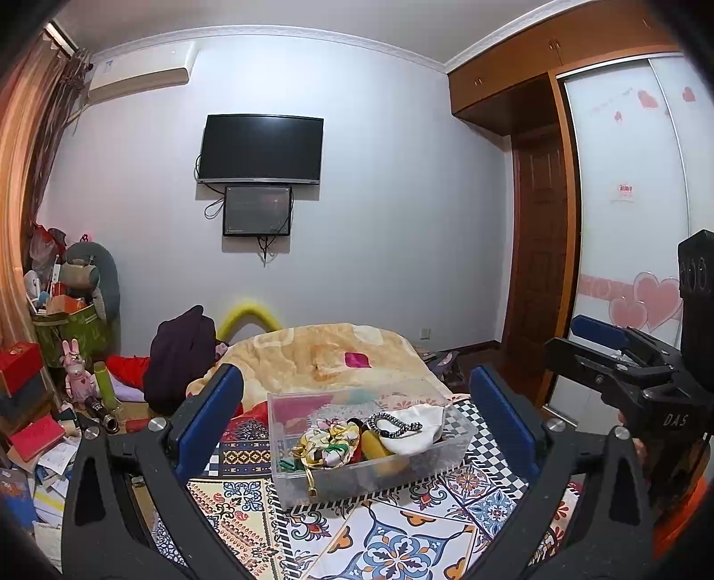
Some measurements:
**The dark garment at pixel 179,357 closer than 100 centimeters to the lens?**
Yes

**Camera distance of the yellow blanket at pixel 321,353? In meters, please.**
The depth is 0.906 meters.

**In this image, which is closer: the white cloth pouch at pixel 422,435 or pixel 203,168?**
Looks like the white cloth pouch at pixel 422,435.

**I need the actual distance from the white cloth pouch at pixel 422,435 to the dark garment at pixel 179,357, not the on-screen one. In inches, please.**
It comes to 32.2 inches.

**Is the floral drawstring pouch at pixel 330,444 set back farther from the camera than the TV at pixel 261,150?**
No

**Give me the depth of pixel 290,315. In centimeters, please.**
Depth: 169.9 centimeters.

